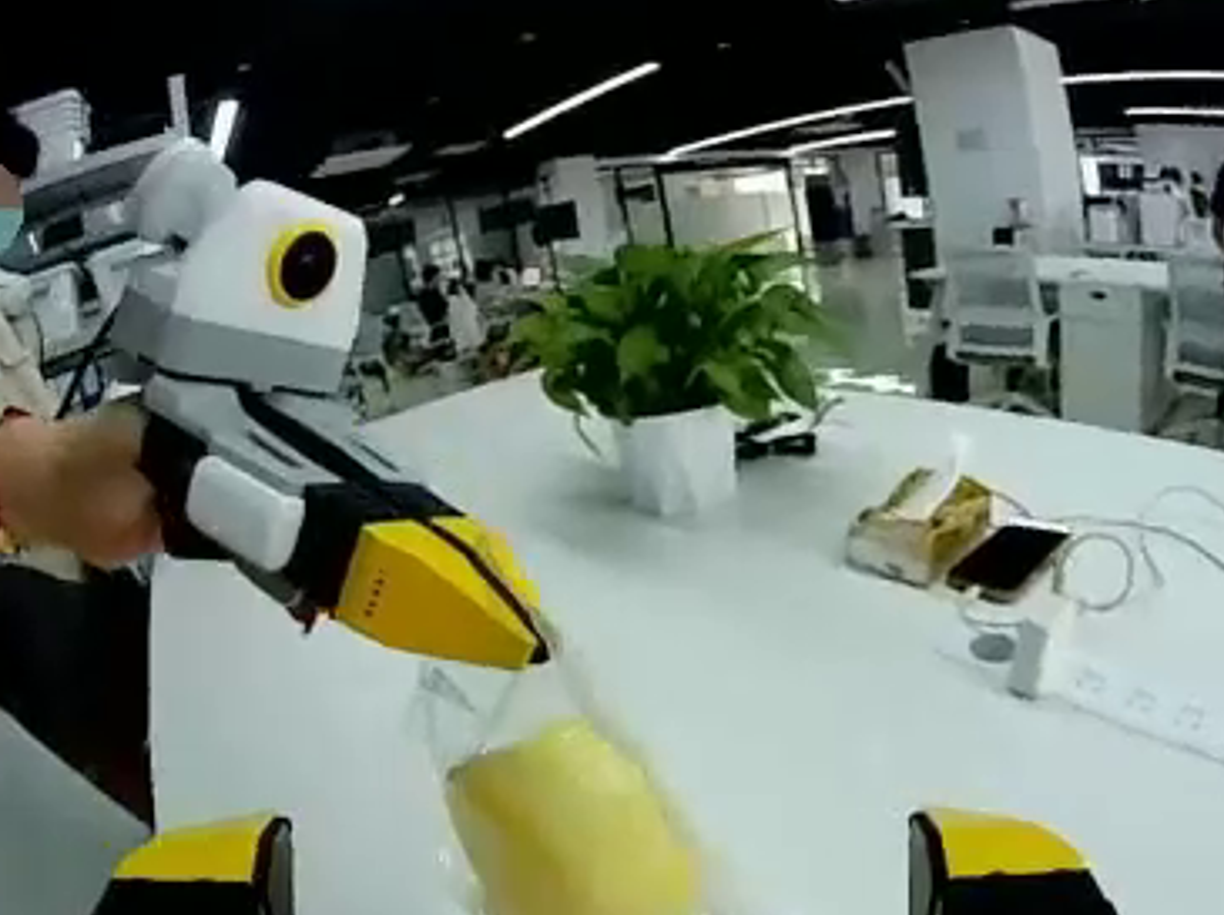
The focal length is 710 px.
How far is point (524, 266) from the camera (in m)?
5.860
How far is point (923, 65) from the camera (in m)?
4.279
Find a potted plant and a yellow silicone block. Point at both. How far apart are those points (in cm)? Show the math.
Potted plant: at (679, 340), depth ~ 75.5 cm
Yellow silicone block: at (581, 859), depth ~ 15.8 cm
Difference in the image plane ~ 29.1 cm
Depth difference = 75.5 - 15.8 = 59.7 cm
Straight-line distance = sqrt(difference in the image plane**2 + depth difference**2) = sqrt(29.1**2 + 59.7**2) = 66.4 cm
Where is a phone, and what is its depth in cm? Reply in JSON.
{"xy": [1000, 568], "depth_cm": 56.9}
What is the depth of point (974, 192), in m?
4.401
